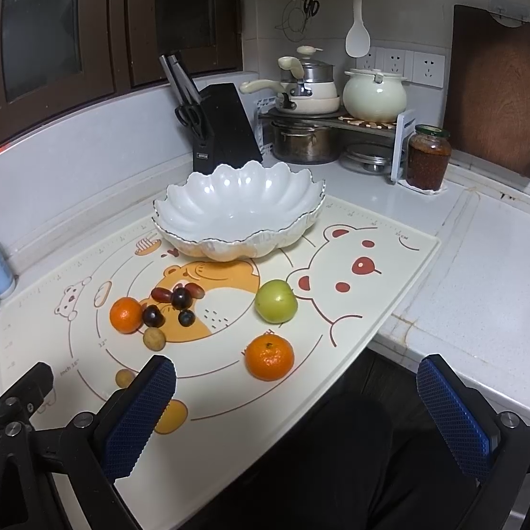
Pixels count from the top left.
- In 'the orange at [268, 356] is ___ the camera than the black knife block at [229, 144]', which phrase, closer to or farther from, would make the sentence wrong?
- farther from
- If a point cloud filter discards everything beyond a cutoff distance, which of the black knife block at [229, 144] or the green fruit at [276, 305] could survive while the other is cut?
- the green fruit
